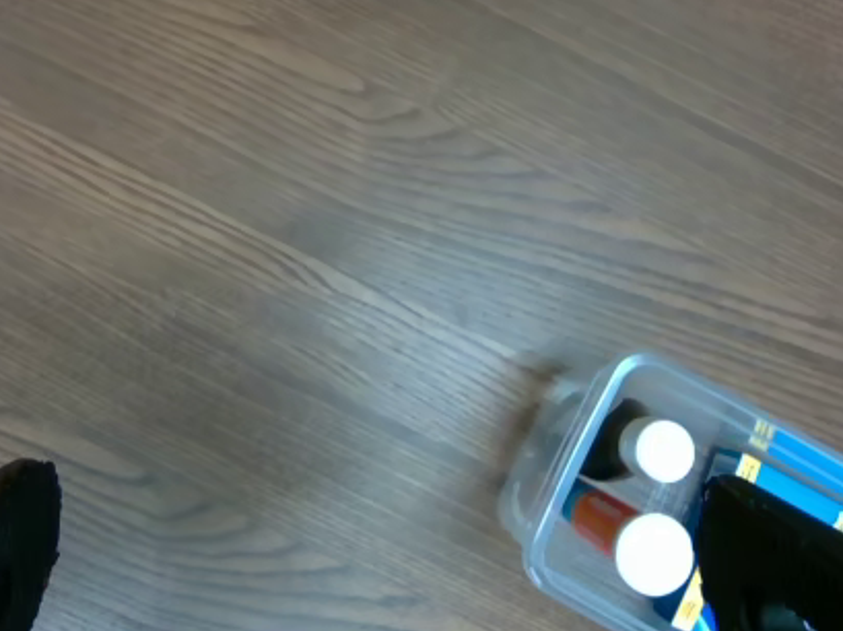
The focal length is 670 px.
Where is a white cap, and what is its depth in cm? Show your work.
Position in the image: (654, 549)
Opposite edges: (635, 518), (671, 590)
Size in the image = √((671 − 635)² + (590 − 518)²) = 80 px
True size ≈ 3.4 cm
Distance = focal length × true size ÷ size in the image = 670 × 3.4 ÷ 80 = 28.5 cm
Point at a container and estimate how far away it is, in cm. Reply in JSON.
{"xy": [833, 477], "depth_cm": 35.8}
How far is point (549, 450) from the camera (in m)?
0.427
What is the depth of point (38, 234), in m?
0.413
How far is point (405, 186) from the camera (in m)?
0.442
